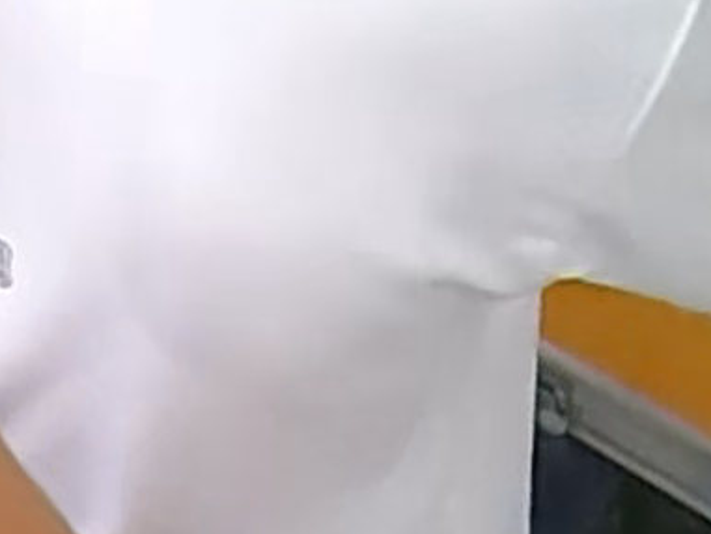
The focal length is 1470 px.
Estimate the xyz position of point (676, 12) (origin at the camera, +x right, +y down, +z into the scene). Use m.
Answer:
(0.090, -0.071, 0.414)

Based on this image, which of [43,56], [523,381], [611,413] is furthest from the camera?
[611,413]

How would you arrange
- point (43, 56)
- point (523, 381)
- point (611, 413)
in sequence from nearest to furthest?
point (43, 56), point (523, 381), point (611, 413)

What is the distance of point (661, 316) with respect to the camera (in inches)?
30.67

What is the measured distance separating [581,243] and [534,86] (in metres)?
0.073

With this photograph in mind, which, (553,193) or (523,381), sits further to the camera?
(523,381)

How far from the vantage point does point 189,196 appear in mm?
427

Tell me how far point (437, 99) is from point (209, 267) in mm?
87

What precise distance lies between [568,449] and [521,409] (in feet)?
0.819

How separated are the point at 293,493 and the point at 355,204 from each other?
132 mm

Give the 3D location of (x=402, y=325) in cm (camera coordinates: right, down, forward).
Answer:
(1.4, 1.8, 46.1)

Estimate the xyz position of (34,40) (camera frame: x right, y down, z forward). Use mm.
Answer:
(-94, -66, 423)

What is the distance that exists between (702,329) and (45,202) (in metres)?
0.437

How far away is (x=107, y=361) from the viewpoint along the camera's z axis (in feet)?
1.526

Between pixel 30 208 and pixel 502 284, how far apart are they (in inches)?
5.88

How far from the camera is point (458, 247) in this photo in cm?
43.6

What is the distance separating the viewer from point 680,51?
0.421m

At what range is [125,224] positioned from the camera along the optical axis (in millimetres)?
438

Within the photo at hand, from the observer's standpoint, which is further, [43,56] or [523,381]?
[523,381]

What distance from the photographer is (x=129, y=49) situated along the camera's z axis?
1.362 feet

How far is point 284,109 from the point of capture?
412 mm

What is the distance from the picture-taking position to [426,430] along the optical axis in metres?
0.553
